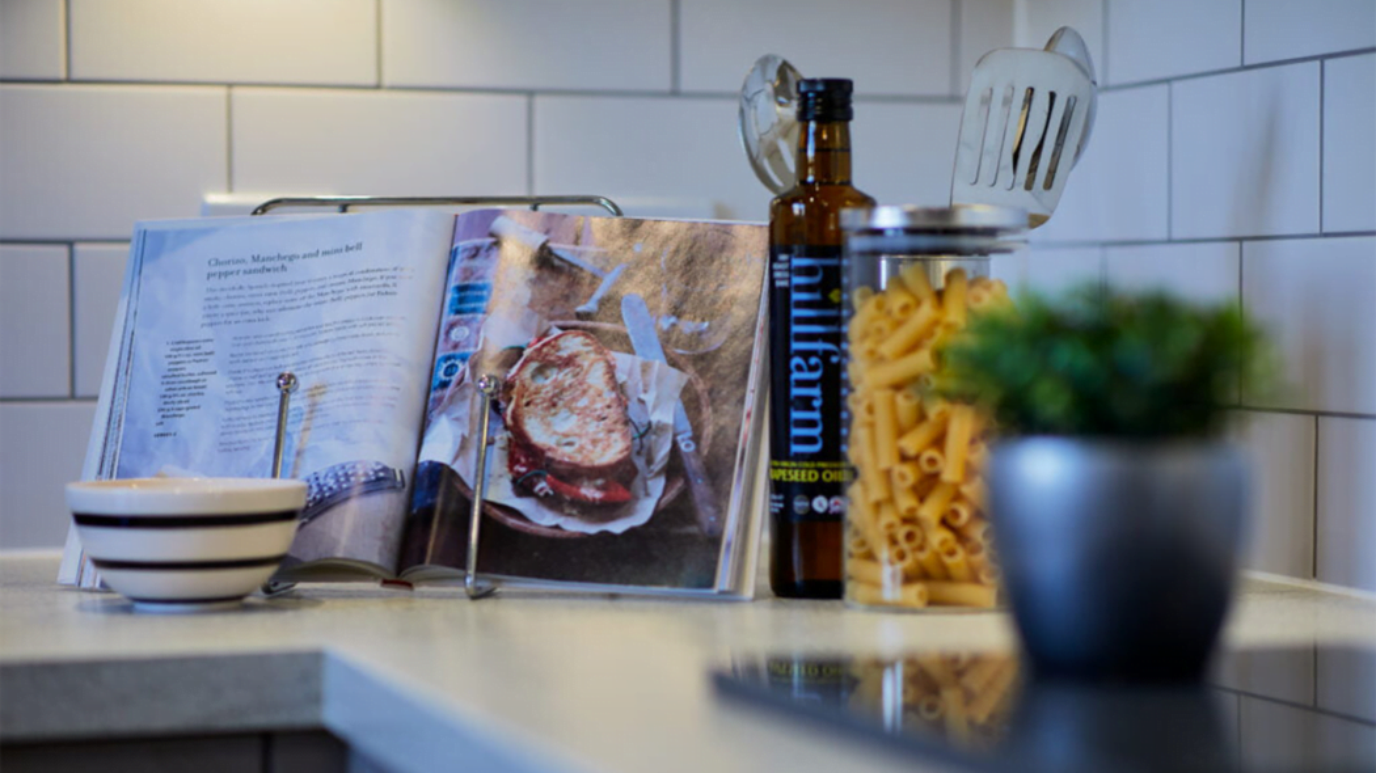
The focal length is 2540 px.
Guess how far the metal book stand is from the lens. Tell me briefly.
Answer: Estimated at 1.32 m.
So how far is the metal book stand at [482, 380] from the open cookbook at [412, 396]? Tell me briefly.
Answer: Roughly 0.04 m.
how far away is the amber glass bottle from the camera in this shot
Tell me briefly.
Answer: That's 1.31 m.
